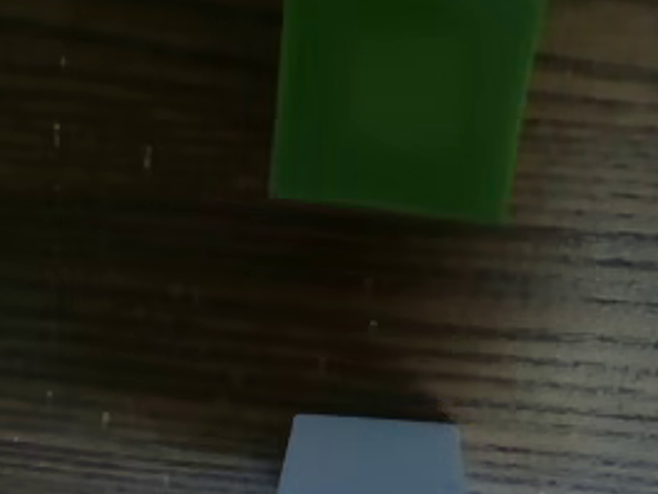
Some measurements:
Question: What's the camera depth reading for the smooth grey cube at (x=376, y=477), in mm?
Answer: 110

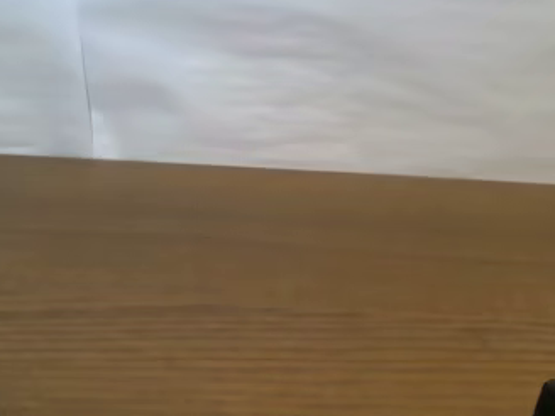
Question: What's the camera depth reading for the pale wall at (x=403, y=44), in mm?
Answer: 584

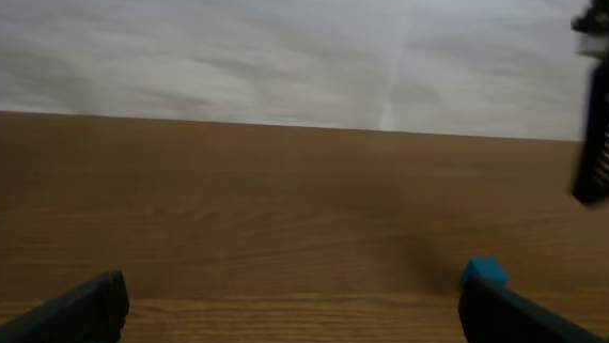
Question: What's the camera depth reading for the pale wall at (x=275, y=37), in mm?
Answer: 570

